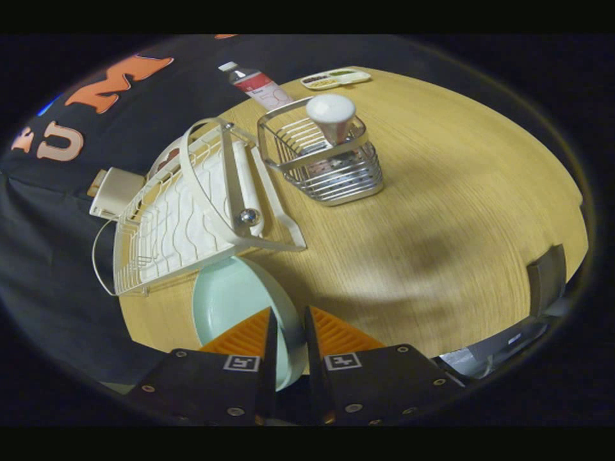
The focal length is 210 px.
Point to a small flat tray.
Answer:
(335, 78)

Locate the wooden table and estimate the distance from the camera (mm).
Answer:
(442,211), 159 mm

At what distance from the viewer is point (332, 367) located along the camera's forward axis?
6.6 centimetres

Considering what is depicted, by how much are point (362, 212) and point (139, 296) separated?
52.0 cm

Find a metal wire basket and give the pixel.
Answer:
(323,161)

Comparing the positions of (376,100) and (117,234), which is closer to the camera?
(376,100)

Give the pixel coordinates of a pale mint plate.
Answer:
(233, 298)

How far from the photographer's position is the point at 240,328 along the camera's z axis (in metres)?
0.104

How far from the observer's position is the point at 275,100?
0.274 metres

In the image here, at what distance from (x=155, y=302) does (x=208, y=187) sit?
0.290 metres

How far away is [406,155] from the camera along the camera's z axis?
18.7 cm

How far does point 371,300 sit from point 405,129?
0.208 m

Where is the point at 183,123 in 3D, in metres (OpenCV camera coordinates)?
(-0.367, -0.392, 0.486)

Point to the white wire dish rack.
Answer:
(186,204)

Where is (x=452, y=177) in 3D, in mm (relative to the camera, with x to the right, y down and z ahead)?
(140, -59, 159)

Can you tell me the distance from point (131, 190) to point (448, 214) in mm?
756

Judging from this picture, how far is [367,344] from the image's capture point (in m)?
0.090

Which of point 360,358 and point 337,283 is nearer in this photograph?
point 360,358

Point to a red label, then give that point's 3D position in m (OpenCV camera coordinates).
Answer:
(259, 83), at (-0.062, -0.257, 0.236)

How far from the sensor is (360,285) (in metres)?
0.177

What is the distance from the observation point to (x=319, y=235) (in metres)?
0.207

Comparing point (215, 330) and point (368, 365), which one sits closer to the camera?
point (368, 365)

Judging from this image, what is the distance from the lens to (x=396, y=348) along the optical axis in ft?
0.245
